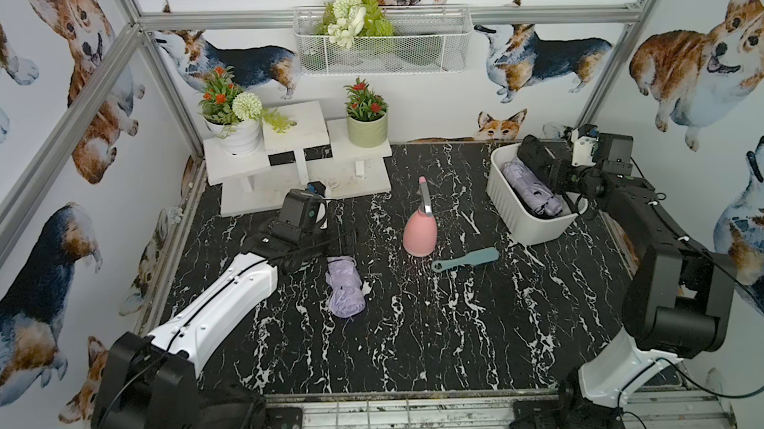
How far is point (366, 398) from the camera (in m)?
0.808
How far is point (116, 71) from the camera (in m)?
0.853
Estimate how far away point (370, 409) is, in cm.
78.6
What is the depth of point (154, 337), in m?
0.443
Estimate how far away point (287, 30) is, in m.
0.943
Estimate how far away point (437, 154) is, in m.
1.225
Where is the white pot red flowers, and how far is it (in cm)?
(234, 115), 89.7 cm
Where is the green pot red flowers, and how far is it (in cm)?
(366, 113), 92.7 cm
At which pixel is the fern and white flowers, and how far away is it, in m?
(350, 16), 0.807 m
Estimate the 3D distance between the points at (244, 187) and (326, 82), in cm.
39.5
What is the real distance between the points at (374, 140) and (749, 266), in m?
0.776
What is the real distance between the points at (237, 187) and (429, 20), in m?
0.672
